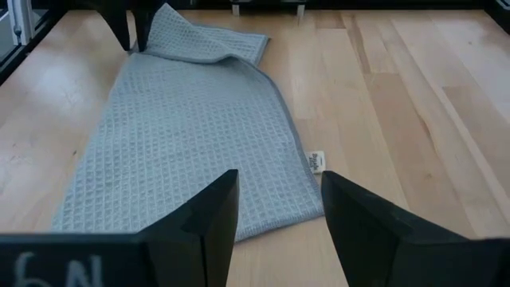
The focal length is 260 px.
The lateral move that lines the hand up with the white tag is 5.1 centimeters right.
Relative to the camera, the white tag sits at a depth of 25.8 centimeters.
